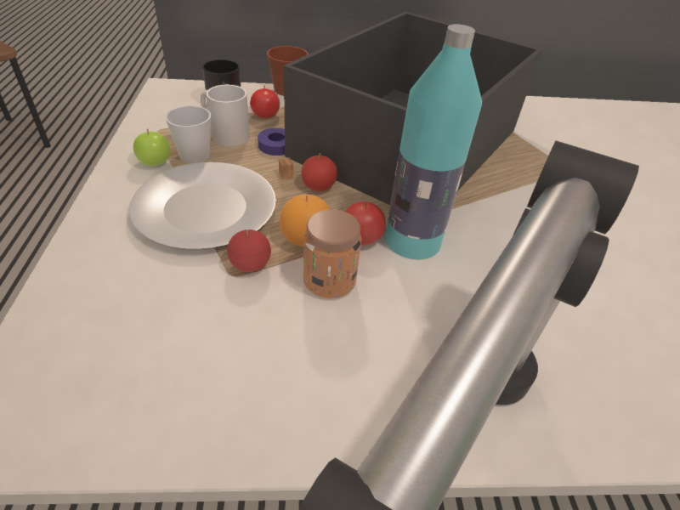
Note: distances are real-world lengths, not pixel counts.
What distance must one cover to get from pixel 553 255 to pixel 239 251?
0.393 metres

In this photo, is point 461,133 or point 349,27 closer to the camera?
point 461,133

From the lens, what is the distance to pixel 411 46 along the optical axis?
104.0 centimetres

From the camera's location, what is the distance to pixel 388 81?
3.523 ft

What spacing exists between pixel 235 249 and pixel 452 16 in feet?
3.029

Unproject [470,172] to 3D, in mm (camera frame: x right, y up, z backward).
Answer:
(235, 149, -857)

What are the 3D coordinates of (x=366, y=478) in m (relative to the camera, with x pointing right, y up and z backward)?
(0.016, -0.132, -0.281)

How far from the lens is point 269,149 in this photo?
87.7 centimetres

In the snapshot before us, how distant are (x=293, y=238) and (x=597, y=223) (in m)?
0.384

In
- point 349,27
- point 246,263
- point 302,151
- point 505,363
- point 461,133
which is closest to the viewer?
point 505,363

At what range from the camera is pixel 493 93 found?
0.751 meters

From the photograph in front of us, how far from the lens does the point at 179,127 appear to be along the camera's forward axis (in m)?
0.789

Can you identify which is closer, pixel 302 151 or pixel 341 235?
pixel 341 235

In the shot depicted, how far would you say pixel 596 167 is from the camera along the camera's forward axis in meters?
0.422

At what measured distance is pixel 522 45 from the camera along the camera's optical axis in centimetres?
91.2

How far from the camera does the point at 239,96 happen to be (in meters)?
0.898

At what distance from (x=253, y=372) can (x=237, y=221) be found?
10.63 inches
